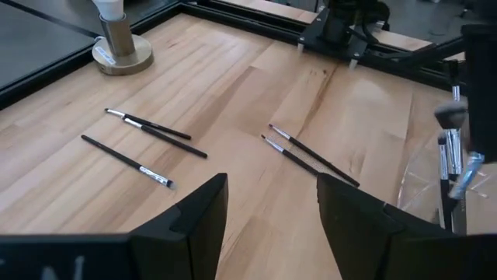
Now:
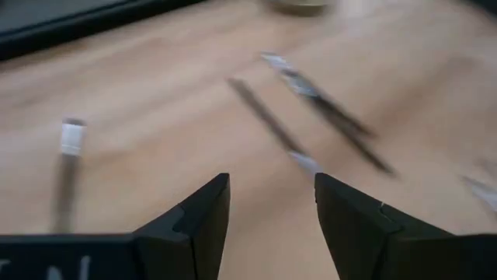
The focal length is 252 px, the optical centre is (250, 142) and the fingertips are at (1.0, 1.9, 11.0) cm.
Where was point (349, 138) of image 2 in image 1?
[177, 145]
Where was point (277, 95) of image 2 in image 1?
[121, 134]
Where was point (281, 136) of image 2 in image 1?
[127, 161]
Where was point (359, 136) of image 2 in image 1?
[184, 142]
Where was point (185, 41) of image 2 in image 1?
[34, 121]
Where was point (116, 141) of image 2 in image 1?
out of view
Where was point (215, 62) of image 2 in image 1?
[64, 129]
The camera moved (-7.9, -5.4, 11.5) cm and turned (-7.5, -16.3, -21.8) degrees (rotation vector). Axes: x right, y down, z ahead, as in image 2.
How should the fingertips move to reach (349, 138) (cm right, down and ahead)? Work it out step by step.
In image 1: (177, 145)
Lens distortion: small
Without the rotation = (177, 145) rotated by (7.5, 16.3, 21.8) degrees = (259, 100)
Parallax in x = 259 - 349 = -90 px
Pixels from centre = 259 - 250 = 9 px
Depth = (focal length * move right - pixels from centre * move ahead) / parallax = (252 * (-7.9) - 9 * 11.5) / (-90) = (-1990.8 - 103.5) / (-90) = -2094.3 / (-90) = 23.3 cm
Right of the camera = (x - centre x) * depth / focal length = (349 - 250) * 23.3 / 252 = 9.2 cm
Down from the camera = (y - centre y) * depth / focal length = (138 - 142) * 23.3 / 252 = -0.4 cm
Offset = (right, down, depth) - fingertips = (9.2, -0.4, 23.3) - (1.0, 1.9, 11.0) = (8.2, -2.3, 12.3) cm
Between the fingers? no
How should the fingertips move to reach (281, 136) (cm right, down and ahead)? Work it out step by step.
In image 1: (127, 161)
Lens distortion: small
Without the rotation = (127, 161) rotated by (7.5, 16.3, 21.8) degrees = (212, 98)
Parallax in x = 212 - 281 = -69 px
Pixels from centre = 212 - 250 = -38 px
Depth = (focal length * move right - pixels from centre * move ahead) / parallax = (252 * (-7.9) - (-38) * 11.5) / (-69) = (-1990.8 - (-437)) / (-69) = -1553.8 / (-69) = 22.5 cm
Right of the camera = (x - centre x) * depth / focal length = (281 - 250) * 22.5 / 252 = 2.8 cm
Down from the camera = (y - centre y) * depth / focal length = (136 - 142) * 22.5 / 252 = -0.5 cm
Offset = (right, down, depth) - fingertips = (2.8, -0.5, 22.5) - (1.0, 1.9, 11.0) = (1.8, -2.4, 11.5) cm
Between the fingers? no
